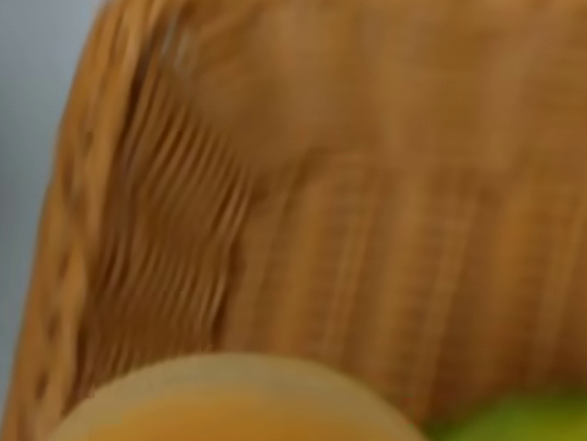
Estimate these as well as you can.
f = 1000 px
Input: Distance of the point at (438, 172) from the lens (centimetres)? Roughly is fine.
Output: 29 centimetres
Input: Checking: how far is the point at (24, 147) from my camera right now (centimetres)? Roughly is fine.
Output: 30 centimetres
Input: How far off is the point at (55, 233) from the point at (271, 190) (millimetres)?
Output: 75 millimetres
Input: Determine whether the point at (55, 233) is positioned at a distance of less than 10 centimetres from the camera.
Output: no
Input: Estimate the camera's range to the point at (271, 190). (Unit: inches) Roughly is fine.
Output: 11 inches
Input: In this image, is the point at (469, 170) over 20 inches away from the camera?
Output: no
